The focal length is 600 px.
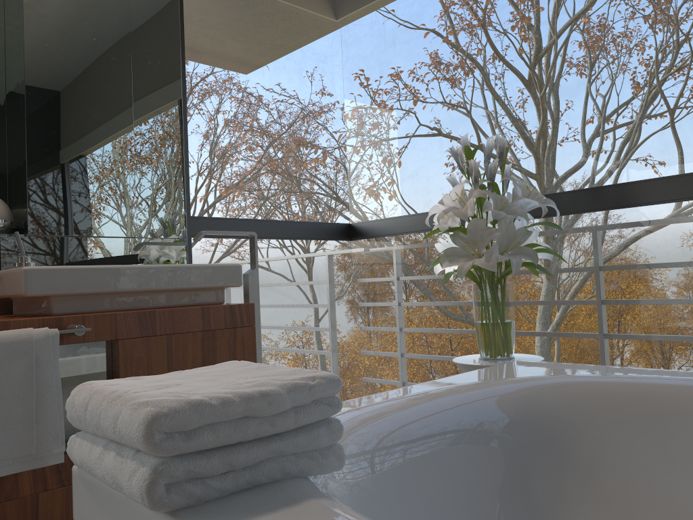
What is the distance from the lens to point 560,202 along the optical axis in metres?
2.37

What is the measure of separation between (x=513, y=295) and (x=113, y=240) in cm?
150

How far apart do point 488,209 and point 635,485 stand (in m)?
0.89

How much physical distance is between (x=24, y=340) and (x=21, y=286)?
0.22 m

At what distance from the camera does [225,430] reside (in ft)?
2.46

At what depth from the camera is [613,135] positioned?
16.9 meters

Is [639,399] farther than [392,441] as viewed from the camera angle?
Yes

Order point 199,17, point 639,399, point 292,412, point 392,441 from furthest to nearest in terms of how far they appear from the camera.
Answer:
point 199,17 → point 639,399 → point 392,441 → point 292,412

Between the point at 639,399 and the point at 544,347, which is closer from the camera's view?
the point at 639,399

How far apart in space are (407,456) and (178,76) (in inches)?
78.2

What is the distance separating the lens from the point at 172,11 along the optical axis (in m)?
2.56

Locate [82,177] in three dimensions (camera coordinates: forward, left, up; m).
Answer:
(2.23, 0.98, 0.29)

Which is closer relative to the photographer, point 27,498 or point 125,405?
point 125,405

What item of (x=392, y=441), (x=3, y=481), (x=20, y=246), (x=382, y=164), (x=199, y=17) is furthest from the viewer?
(x=199, y=17)

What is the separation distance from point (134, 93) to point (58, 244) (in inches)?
26.9

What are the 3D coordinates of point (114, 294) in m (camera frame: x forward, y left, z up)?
(1.94, 0.75, -0.13)

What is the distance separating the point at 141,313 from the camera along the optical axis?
1890 mm

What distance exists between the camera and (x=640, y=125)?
14.1 metres

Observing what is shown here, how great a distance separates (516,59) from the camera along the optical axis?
466 centimetres

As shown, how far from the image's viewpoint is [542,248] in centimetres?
205

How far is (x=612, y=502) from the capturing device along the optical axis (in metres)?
1.32

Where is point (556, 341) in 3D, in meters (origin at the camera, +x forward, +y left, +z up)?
(39.77, -13.92, -5.80)

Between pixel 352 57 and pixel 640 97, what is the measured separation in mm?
2897
